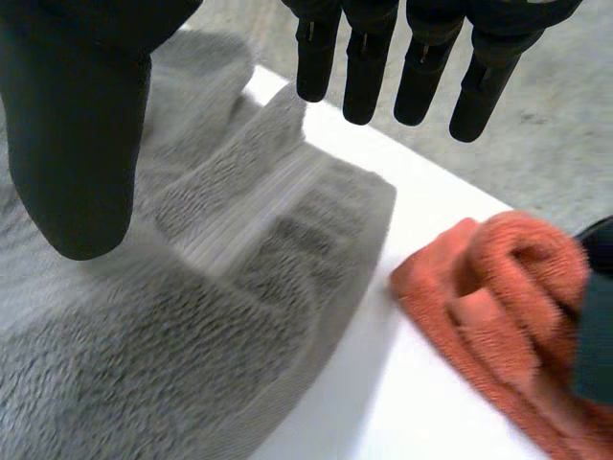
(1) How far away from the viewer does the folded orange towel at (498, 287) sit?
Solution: Roughly 7.3 inches.
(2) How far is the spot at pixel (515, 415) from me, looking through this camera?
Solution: Roughly 7.0 inches.
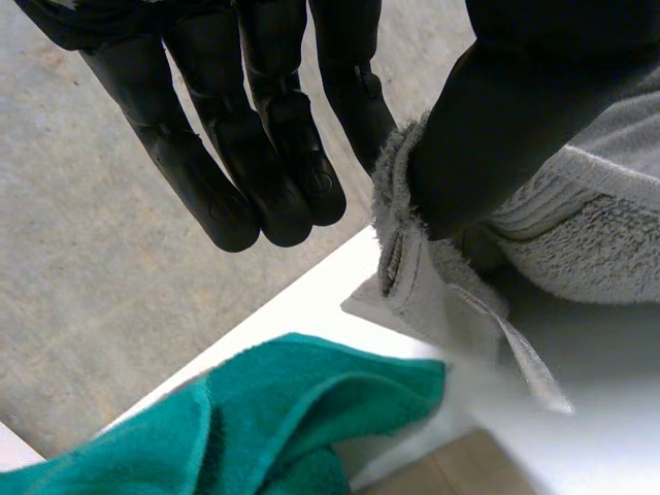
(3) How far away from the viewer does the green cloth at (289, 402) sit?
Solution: Roughly 9.4 inches.
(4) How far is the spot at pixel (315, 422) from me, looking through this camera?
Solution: Roughly 9.1 inches.
